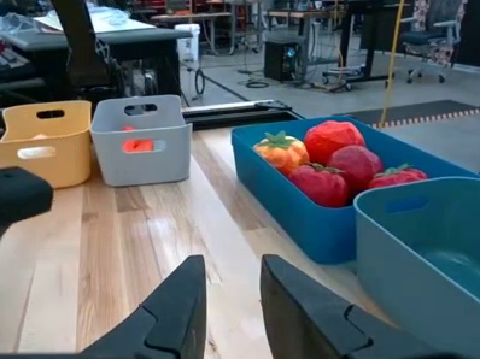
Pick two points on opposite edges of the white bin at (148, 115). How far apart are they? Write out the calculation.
True size ~ 12.5 cm
Edge pixels: (94, 144), (189, 136)
Size in pixels = sqrt((189 - 94)**2 + (144 - 136)**2) = 95 px
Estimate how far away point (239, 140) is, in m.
0.515
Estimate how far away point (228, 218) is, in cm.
46.4
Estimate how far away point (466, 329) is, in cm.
23.1
